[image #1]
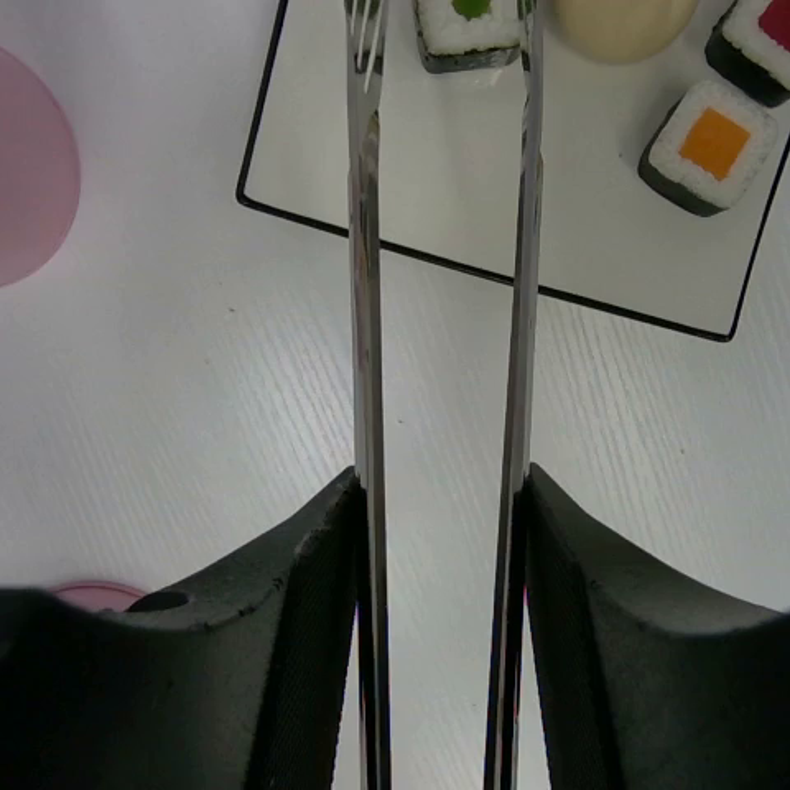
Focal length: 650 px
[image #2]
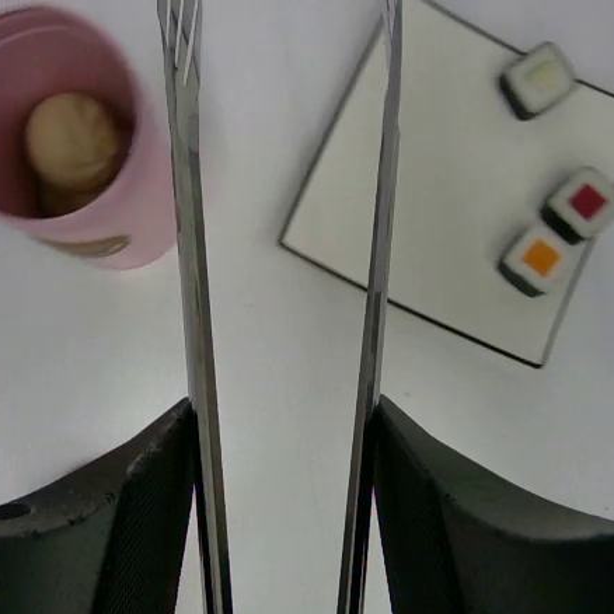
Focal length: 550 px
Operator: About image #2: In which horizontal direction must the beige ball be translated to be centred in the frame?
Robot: Right
